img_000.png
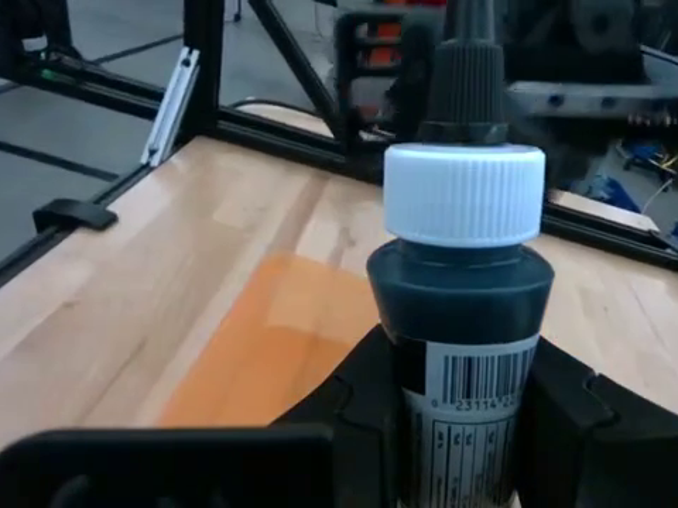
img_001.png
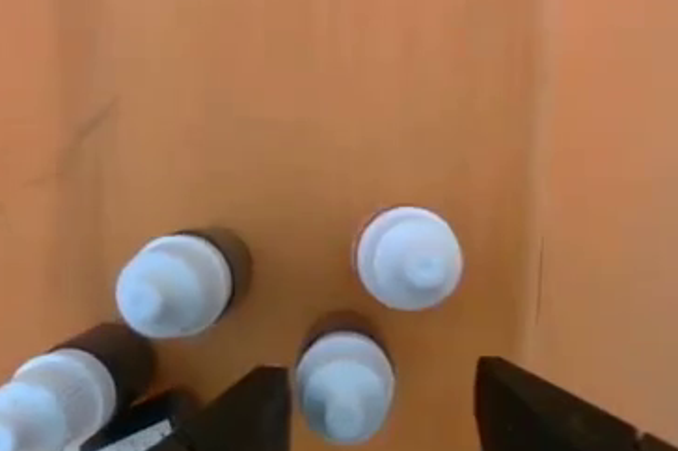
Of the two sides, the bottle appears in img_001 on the left.
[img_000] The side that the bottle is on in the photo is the right.
